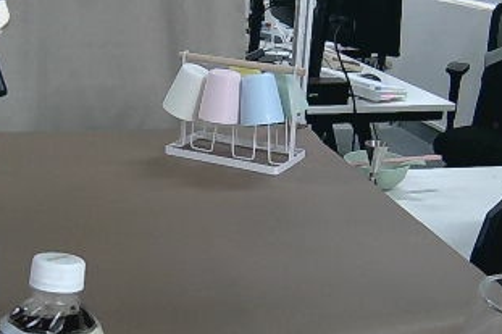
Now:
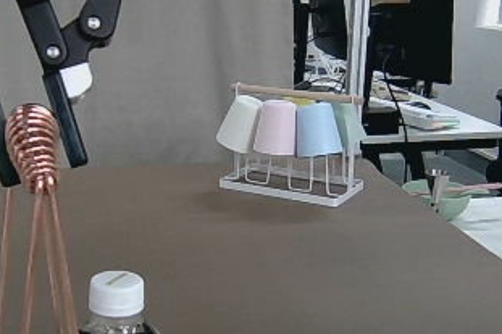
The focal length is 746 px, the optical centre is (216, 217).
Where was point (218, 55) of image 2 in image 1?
[171, 22]
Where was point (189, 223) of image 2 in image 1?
[133, 188]
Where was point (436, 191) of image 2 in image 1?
[375, 161]
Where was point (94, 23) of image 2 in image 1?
moved
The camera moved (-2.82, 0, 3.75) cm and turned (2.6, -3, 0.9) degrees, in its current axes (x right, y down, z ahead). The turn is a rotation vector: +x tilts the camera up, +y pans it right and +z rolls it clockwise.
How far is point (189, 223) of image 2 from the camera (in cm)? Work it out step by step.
Same point in image 1: (133, 188)
Lens distortion: small
Corrected for the turn = (133, 188) rotated by (-2.6, 3, -0.9) degrees = (172, 223)
Disparity in x = 172 - 189 = -17 px
Pixels from centre = 172 - 216 = -44 px
Depth = (focal length * move right - pixels from centre * move ahead) / disparity = (746 * (-2.82) - (-44) * 3.75) / (-17) = (-2103.72 - (-165)) / (-17) = -1938.72 / (-17) = 114.0 cm
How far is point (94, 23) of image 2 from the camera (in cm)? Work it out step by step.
Same point in image 1: it moved, so can't triangulate
Depth by eye: about 30.1 cm
